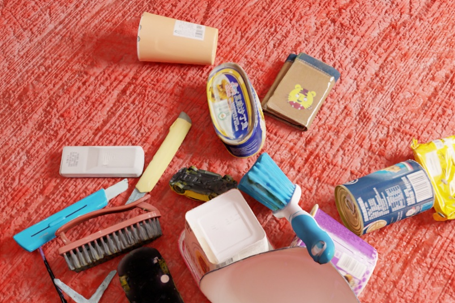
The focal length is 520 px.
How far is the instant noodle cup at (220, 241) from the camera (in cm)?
67.2
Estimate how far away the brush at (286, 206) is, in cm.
61.0
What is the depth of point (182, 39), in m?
0.806
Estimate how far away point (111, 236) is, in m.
0.691
